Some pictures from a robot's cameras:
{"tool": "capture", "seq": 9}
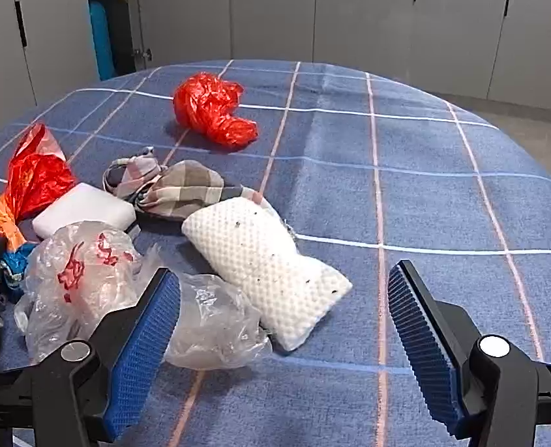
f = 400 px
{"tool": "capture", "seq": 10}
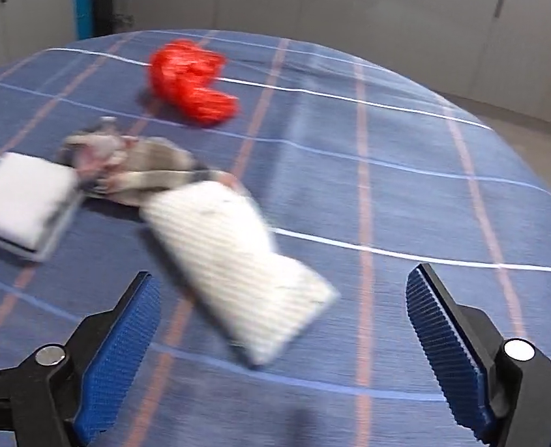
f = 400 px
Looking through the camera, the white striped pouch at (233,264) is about 7.3 inches away.
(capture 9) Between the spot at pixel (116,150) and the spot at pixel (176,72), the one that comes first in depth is the spot at pixel (116,150).
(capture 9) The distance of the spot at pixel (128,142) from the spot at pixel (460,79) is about 67.9 inches.
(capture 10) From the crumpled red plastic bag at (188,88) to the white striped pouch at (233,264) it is 7.0 inches.
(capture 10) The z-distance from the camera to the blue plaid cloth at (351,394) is 6.5 inches.
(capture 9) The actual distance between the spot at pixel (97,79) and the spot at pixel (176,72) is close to 47.0 inches.
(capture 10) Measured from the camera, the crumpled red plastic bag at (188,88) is 11.9 inches away.
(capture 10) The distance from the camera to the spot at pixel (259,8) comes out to 61.5 inches.
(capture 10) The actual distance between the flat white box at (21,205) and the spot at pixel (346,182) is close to 8.2 inches.
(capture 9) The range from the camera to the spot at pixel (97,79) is 56.5 inches.
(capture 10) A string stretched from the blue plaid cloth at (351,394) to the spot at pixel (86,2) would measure 71.8 inches.
